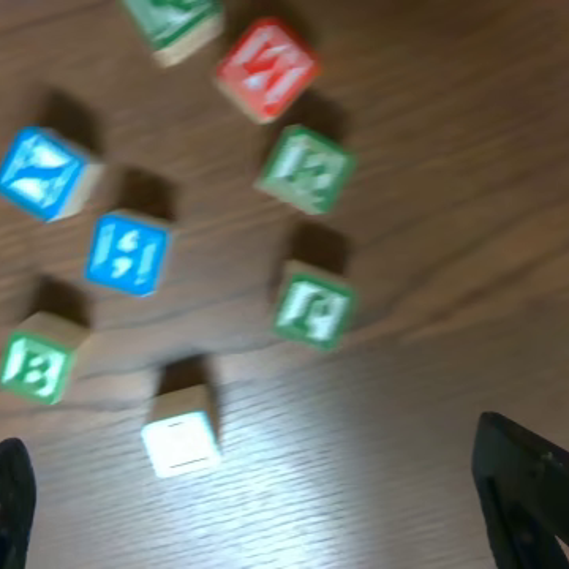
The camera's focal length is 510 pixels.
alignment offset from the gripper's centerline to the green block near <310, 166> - right by 3.0 cm / up by 2.5 cm
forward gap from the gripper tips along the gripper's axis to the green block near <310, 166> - 14.8 cm
